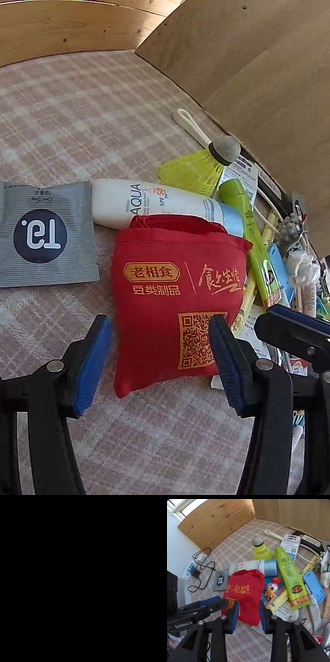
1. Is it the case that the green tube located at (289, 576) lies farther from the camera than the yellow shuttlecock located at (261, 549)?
No.
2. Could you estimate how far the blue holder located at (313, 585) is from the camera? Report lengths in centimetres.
About 13.1 cm.
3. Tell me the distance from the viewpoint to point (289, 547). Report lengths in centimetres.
About 18.2 cm.
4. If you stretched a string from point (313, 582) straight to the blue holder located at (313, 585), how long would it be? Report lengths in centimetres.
About 0.7 cm.
